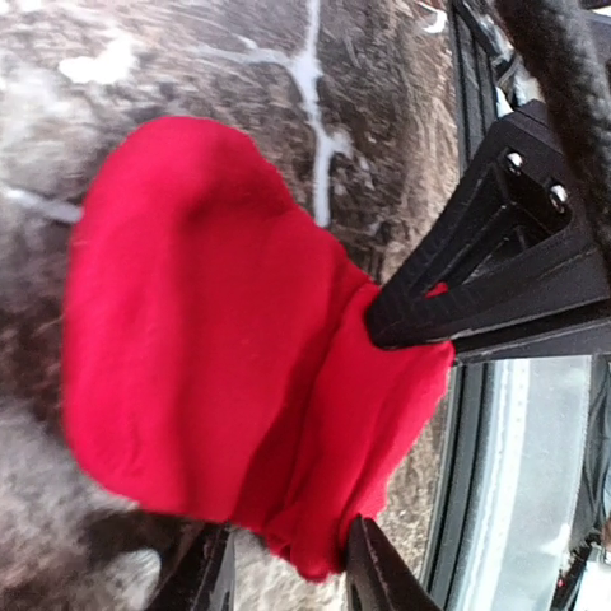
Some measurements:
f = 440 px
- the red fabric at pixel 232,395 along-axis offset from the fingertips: 17 millimeters
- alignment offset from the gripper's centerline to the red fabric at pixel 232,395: left 13 millimeters, up 28 millimeters
